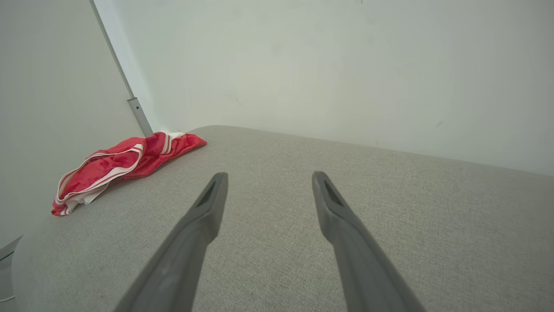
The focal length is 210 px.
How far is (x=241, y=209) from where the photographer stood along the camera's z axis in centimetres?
27.7

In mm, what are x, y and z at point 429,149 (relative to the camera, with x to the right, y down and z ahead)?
(343, -12, 468)

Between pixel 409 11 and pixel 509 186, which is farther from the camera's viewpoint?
pixel 409 11

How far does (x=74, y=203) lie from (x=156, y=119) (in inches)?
32.03

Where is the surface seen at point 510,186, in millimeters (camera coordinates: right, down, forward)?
(295, 40, 253)

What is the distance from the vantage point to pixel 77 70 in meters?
0.764

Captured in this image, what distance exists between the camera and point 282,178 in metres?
0.323

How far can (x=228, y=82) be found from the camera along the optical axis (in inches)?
27.38

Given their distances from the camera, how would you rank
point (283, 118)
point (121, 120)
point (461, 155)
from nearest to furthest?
point (461, 155), point (283, 118), point (121, 120)

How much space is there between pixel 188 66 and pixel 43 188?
2.231 feet

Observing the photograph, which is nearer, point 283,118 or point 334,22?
point 334,22

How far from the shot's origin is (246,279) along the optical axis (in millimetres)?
199

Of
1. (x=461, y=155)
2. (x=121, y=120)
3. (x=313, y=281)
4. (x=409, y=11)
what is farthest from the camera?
(x=121, y=120)

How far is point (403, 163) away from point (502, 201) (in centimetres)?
12.5

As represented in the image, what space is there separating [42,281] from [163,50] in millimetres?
796

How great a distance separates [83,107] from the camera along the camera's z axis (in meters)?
0.800

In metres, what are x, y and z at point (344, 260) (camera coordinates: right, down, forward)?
(0.022, 0.034, 0.069)

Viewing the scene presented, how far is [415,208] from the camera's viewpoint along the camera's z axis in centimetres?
24.0

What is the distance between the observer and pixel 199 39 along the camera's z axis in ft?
2.230

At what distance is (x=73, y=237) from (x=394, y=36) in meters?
0.633

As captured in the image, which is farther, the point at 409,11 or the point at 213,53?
the point at 213,53

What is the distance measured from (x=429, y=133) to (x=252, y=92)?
47.8cm

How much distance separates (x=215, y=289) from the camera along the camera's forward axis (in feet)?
0.644
